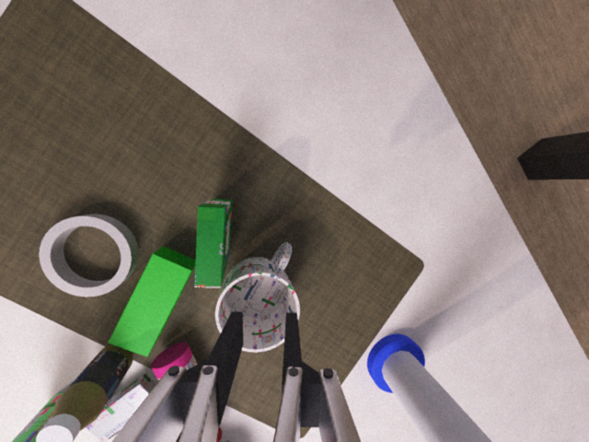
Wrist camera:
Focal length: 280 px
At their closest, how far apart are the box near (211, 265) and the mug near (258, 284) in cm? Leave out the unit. 1.2
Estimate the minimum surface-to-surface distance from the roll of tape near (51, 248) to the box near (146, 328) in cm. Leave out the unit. 1.8
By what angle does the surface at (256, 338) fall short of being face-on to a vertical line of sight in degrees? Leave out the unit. 89
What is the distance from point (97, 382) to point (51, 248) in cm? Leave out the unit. 16.2
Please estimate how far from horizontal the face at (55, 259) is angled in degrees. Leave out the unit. 89
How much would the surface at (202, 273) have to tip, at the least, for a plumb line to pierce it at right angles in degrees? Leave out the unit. 0
